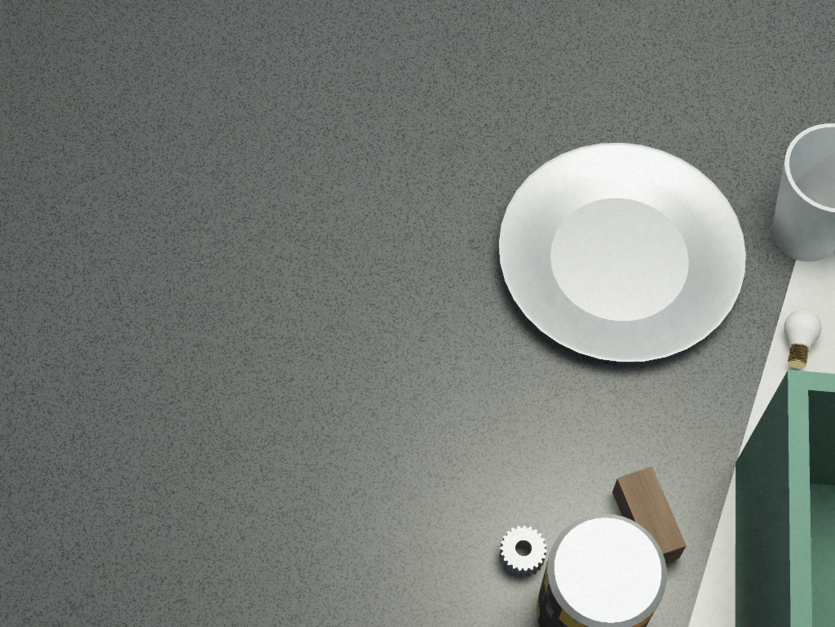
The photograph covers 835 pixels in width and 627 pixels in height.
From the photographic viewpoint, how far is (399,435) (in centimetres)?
107.8

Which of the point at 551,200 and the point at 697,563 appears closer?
the point at 697,563

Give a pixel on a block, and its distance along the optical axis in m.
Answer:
[650, 510], 1.021 m

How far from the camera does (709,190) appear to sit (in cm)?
114.1

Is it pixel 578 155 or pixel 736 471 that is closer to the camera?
pixel 736 471

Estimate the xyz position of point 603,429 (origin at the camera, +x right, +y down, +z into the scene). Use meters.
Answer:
(0.134, 0.084, 1.079)

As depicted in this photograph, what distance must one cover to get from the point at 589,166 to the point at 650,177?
47 mm

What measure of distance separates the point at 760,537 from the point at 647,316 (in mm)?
217

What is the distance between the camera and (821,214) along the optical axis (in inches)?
41.36

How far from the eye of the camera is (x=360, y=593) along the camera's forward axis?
1030mm

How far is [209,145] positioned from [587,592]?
0.483 metres

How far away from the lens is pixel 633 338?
1.097 meters

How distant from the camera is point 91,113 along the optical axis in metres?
1.195

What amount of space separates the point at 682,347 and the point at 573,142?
0.653ft

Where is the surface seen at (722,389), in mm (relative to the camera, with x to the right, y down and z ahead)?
(222, 55, 1092)

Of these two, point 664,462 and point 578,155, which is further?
point 578,155

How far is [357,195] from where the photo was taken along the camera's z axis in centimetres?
116.2

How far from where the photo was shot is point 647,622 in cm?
94.1

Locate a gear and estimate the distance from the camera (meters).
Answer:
(527, 543), 1.029 meters
